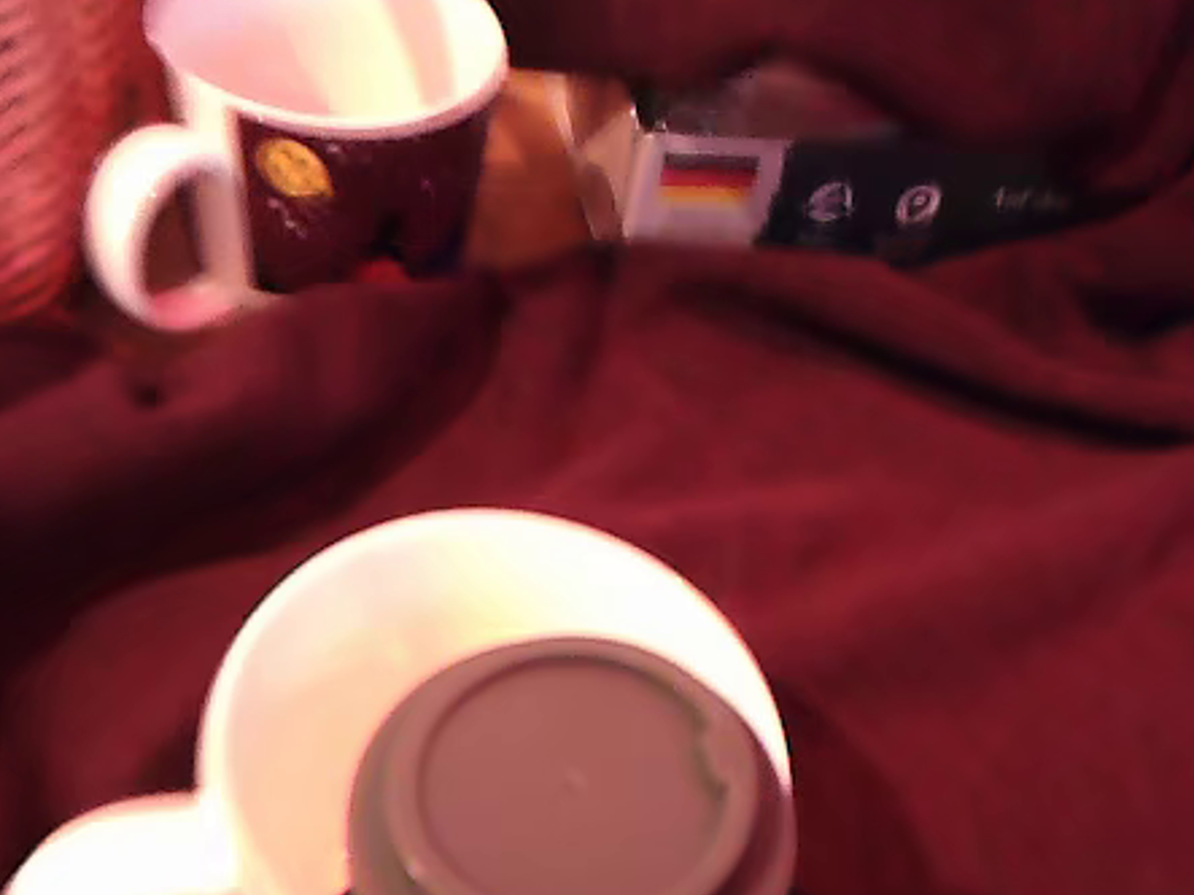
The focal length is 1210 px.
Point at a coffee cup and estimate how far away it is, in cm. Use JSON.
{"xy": [335, 66], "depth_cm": 32.3}
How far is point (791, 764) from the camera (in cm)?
26.5
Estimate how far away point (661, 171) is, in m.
0.333
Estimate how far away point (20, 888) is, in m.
0.166
